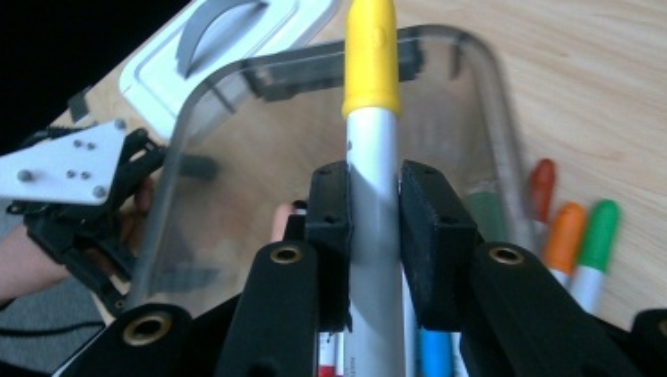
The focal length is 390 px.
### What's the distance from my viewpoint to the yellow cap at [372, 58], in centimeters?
11.9 cm.

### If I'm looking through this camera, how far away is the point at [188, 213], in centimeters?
20.2 cm.

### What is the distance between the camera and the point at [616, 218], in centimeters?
23.0 cm.

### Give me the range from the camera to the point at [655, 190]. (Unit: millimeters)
242 mm.

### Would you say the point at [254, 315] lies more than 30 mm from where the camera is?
Yes.

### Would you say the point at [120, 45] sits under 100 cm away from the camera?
Yes.

